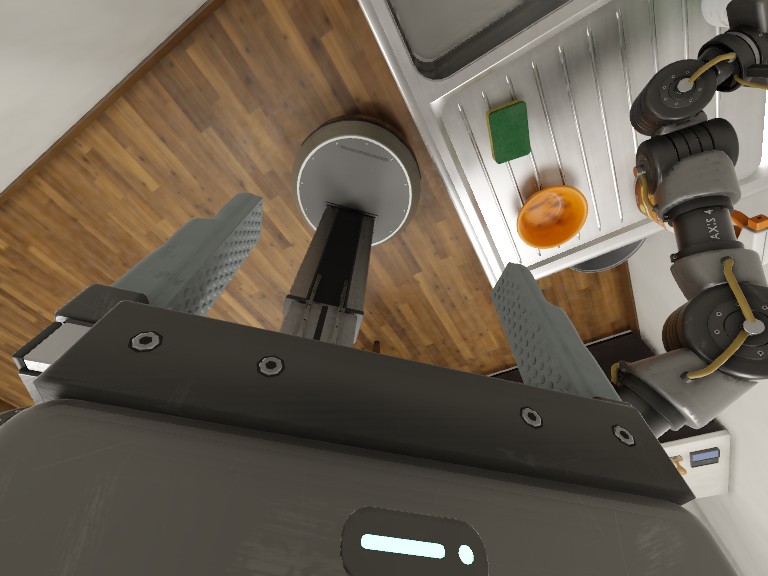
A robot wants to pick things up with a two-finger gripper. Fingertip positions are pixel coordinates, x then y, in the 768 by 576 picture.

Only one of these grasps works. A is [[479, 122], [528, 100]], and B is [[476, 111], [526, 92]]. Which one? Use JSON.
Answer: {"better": "A", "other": "off_balance"}

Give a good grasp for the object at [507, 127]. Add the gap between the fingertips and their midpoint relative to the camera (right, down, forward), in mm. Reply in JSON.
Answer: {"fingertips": [[483, 139], [529, 122]], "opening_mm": 87, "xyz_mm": [231, -297, 631]}

